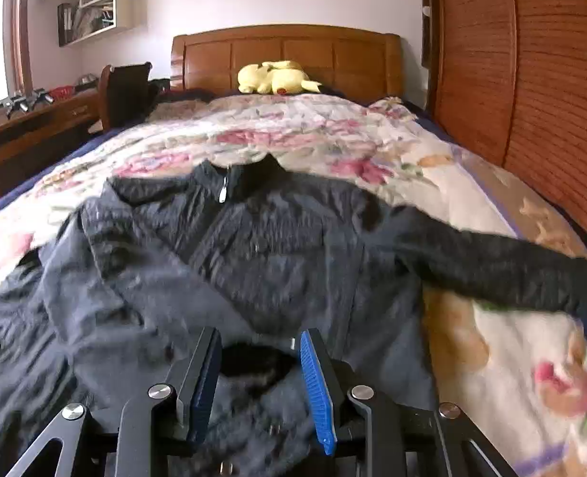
**Tell me which of the point at [31, 130] and the point at [247, 23] sits nearer to the lens.**
The point at [31, 130]

**How far is it from the point at [247, 23] over to the point at [269, 93]?**
2 ft

**I need to know: is the point at [177, 64] over 8 ft from the camera? Answer yes or no.**
No

**Determine whether the point at [118, 95] or the point at [236, 81] is closer to the camera.**
The point at [118, 95]

